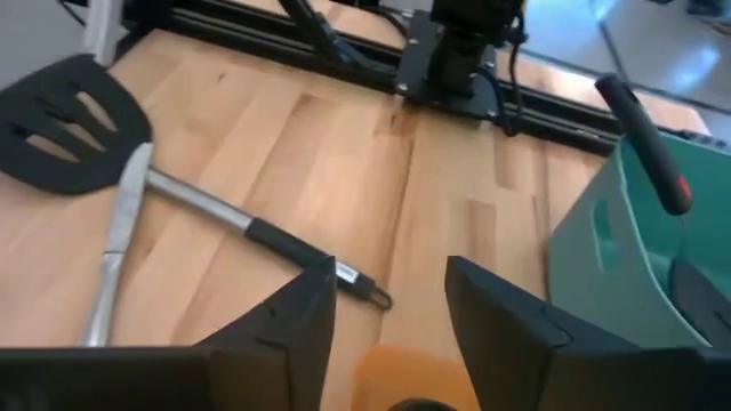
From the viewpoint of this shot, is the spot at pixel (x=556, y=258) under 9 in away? No.
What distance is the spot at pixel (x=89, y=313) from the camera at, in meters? Depth: 0.249 m.
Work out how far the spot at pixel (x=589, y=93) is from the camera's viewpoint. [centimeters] 51.8 cm.
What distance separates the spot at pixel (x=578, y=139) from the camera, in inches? 17.5 in or so.
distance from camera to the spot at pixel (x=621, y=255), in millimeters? Around 228 mm.
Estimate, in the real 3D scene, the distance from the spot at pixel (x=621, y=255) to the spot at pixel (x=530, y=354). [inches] That's roughly 8.2 in.
